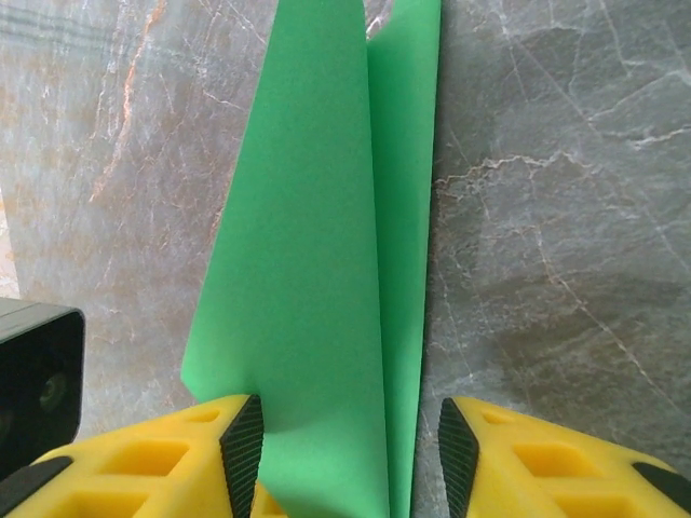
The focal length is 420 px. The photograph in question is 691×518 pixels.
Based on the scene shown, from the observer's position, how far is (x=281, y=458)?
9.8 centimetres

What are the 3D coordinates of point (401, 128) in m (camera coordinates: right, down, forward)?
(0.013, -0.031, 0.104)

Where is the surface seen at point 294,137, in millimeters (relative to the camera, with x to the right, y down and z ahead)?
(-10, -22, 78)

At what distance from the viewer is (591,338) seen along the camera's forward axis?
0.085 metres

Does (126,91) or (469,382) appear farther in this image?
(126,91)

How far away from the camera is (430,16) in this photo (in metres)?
0.097

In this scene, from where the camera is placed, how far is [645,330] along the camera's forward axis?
79mm

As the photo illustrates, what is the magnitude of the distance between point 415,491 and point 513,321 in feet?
0.207

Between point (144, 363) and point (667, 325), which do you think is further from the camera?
point (144, 363)

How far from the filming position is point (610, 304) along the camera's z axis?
82 mm

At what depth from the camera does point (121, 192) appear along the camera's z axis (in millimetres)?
251

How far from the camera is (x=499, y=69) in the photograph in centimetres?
9.1

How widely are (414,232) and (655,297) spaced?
0.052m

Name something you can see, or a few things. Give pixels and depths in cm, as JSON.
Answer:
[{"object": "folded paper", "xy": [324, 248], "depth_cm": 8.3}]

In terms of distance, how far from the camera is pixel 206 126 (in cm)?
17.6

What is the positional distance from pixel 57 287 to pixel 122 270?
0.189 m

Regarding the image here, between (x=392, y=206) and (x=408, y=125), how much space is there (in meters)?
0.020

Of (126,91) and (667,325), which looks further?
(126,91)
